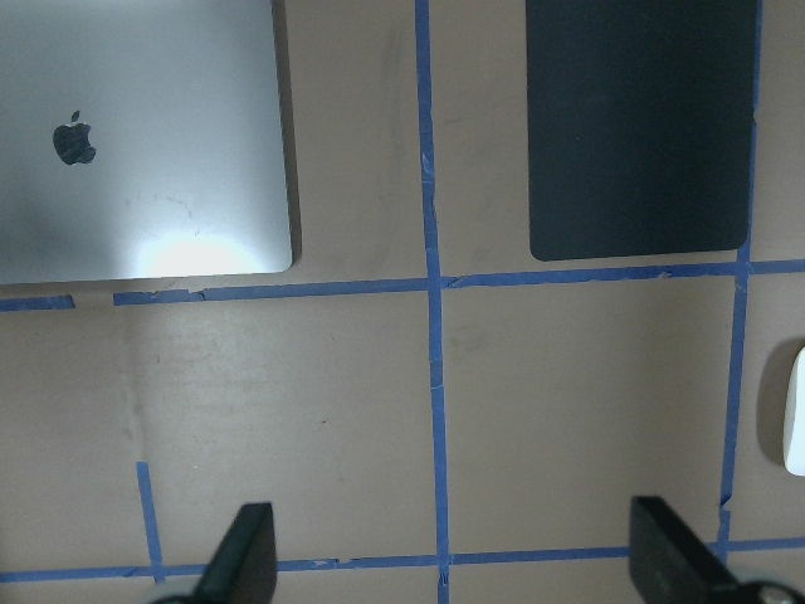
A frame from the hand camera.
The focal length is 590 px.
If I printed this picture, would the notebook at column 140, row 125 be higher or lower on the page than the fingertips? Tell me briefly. The notebook at column 140, row 125 is higher in the picture.
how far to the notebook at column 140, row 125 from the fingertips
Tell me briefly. My estimate: 380 millimeters.
